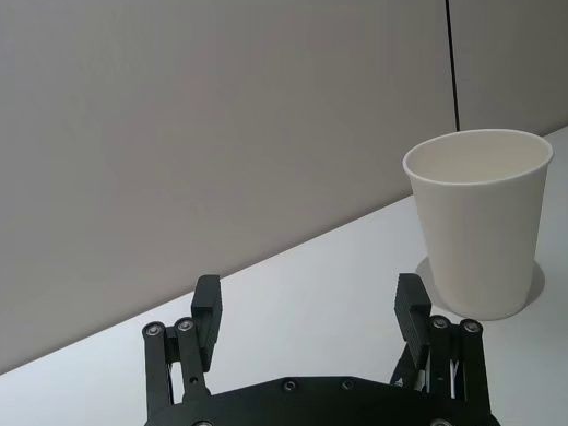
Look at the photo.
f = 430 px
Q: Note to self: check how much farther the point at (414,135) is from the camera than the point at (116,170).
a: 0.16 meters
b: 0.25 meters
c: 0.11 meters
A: c: 0.11 meters
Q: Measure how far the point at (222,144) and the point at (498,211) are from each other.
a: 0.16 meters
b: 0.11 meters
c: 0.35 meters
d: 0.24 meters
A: d: 0.24 meters
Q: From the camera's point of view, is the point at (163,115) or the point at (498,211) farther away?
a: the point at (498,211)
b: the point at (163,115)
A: b: the point at (163,115)
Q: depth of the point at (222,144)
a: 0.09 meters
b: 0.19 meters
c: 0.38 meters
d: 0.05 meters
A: c: 0.38 meters
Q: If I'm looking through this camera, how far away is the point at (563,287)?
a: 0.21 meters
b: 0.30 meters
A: b: 0.30 meters
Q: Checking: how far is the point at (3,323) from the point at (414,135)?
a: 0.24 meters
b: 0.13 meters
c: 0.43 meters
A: c: 0.43 meters
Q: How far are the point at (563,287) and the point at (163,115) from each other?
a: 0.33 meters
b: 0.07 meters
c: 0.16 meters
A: a: 0.33 meters
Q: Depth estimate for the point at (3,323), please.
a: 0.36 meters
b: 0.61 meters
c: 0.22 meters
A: a: 0.36 meters
